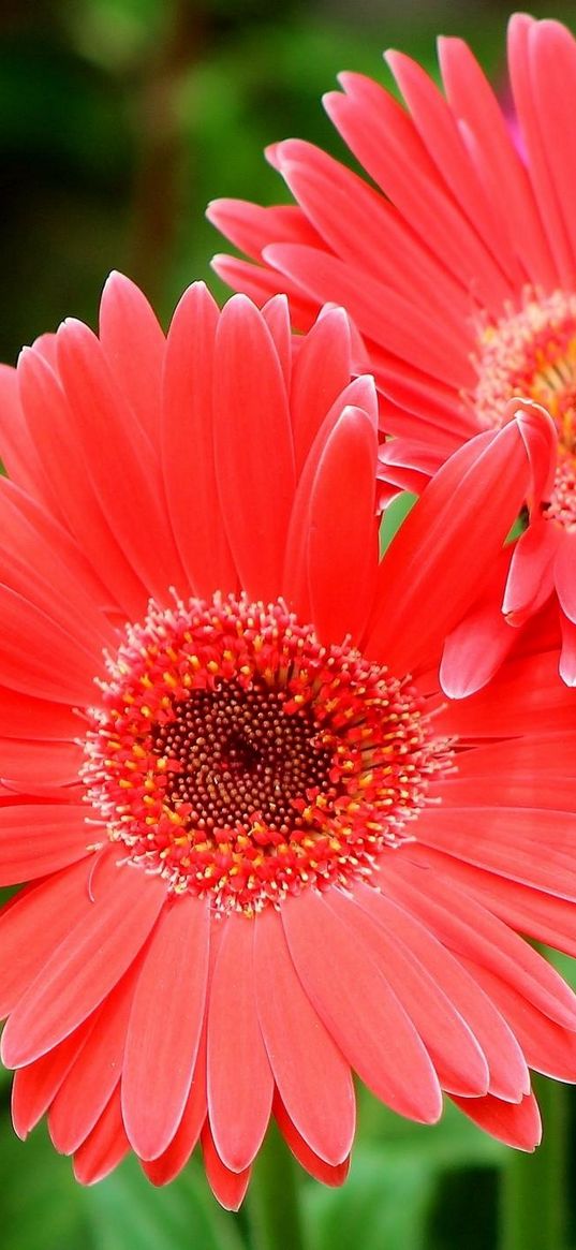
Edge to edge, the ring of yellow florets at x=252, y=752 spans 36 millimeters.
